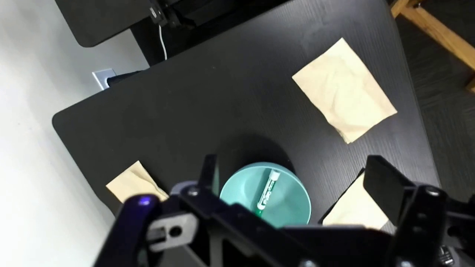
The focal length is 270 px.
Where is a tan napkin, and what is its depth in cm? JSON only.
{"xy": [335, 81], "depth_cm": 50.0}
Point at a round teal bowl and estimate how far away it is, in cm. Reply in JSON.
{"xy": [287, 210], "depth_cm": 56.5}
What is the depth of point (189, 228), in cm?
11.5
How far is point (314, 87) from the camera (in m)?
0.51
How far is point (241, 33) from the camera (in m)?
0.49
